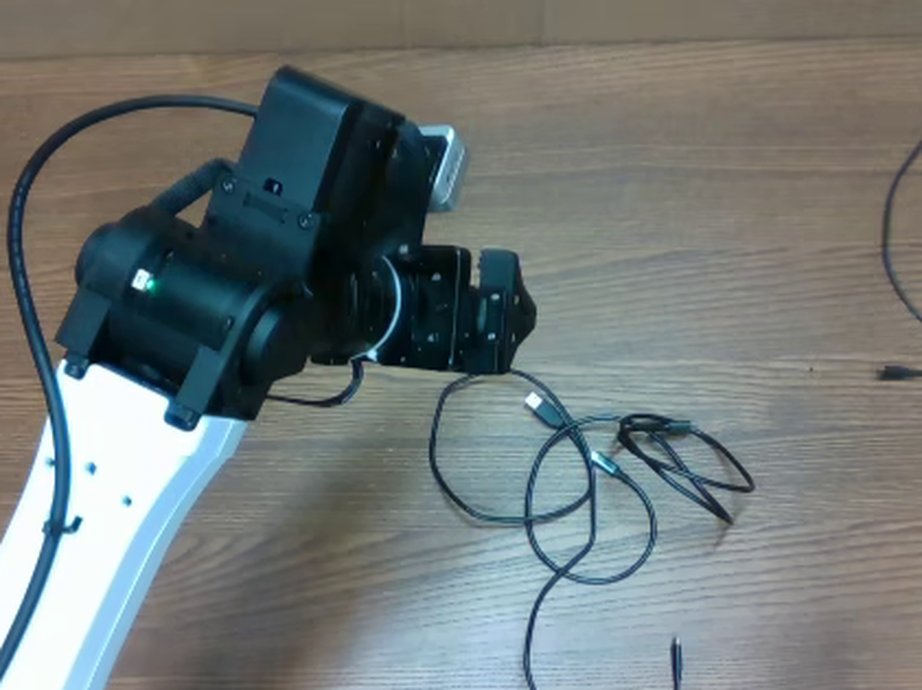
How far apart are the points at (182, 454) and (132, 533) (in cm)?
3.6
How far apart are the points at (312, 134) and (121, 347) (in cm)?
11.7
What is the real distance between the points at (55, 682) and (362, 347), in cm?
21.2
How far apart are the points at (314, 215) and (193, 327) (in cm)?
7.7
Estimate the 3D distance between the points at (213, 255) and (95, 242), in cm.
5.2
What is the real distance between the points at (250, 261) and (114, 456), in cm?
8.9
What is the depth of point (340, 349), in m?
0.494
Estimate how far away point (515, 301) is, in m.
0.572
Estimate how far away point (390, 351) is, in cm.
53.0
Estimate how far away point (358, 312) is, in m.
0.481
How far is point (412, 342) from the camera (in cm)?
52.7
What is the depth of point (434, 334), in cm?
52.0
